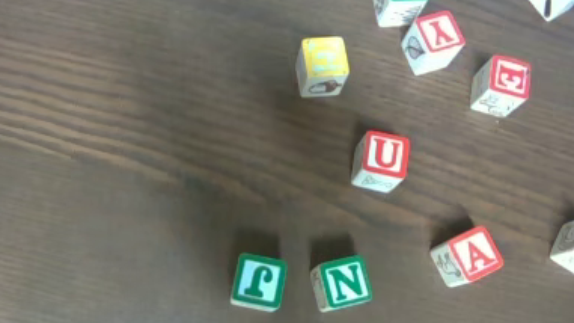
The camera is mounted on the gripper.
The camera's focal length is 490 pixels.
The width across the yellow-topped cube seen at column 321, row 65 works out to 3.6cm.
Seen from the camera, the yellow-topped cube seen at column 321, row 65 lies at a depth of 34.6cm.
